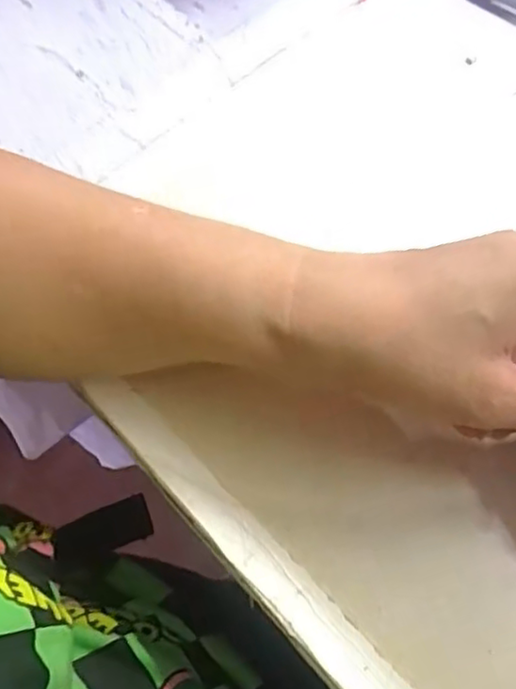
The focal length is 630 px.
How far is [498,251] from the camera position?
0.623 ft

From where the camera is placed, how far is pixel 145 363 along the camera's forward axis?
249 mm

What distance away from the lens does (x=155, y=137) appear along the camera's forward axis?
32.5 centimetres

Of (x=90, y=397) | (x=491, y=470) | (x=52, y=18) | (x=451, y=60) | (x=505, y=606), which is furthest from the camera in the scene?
(x=52, y=18)

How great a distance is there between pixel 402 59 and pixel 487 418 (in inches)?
8.91

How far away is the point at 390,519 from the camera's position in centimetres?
23.3

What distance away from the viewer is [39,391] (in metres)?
0.702

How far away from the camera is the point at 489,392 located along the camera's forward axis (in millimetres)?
189

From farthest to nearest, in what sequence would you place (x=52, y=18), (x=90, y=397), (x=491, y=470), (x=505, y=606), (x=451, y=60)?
1. (x=52, y=18)
2. (x=451, y=60)
3. (x=90, y=397)
4. (x=491, y=470)
5. (x=505, y=606)

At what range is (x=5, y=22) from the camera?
0.382 metres

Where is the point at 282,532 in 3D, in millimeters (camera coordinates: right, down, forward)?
(10, 73, 239)

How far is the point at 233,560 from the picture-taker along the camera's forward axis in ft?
0.762

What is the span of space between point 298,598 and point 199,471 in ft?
0.206

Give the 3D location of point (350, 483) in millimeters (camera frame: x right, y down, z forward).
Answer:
(37, 55, 240)

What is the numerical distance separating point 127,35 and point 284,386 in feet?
0.761

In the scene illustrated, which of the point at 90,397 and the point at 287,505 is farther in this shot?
the point at 90,397

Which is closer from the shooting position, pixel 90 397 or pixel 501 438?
pixel 501 438

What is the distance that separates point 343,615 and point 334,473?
5.2 cm

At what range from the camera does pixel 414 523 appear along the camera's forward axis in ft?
0.757

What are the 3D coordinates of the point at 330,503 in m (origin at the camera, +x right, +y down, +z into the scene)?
(0.029, 0.062, 0.239)

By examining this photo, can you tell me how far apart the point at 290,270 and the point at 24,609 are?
0.147 metres

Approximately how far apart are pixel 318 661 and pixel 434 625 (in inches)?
1.69

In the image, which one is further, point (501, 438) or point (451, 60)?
point (451, 60)
